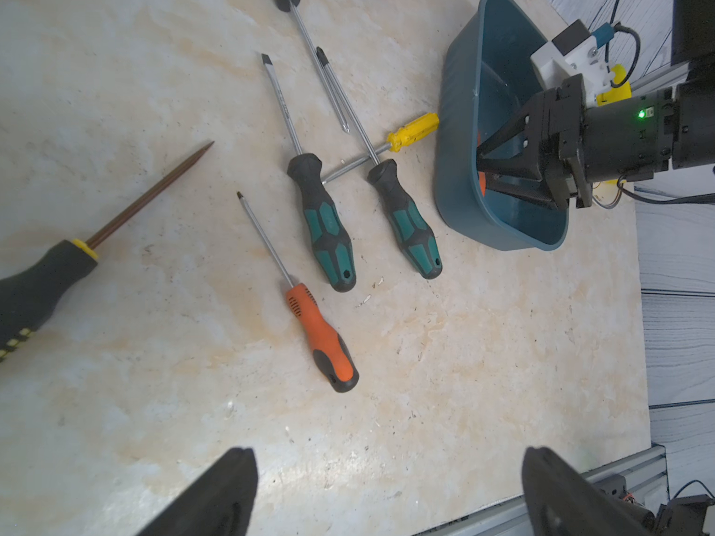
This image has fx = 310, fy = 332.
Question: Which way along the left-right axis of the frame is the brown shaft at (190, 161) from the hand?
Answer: Left

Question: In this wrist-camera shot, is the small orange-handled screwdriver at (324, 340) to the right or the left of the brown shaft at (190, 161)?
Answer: Right

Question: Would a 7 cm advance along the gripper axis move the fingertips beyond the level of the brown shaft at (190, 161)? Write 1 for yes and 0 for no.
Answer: 0

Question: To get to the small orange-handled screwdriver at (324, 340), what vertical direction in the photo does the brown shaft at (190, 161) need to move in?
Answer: Down

